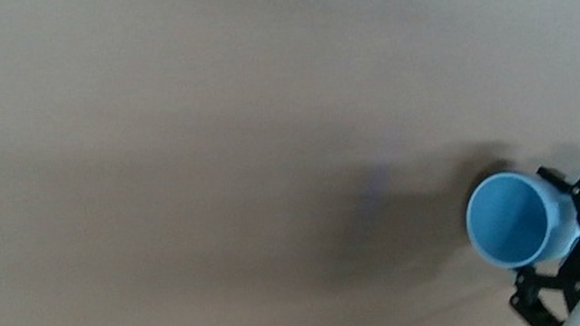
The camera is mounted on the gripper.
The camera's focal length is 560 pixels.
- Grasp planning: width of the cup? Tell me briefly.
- roughly 90 mm
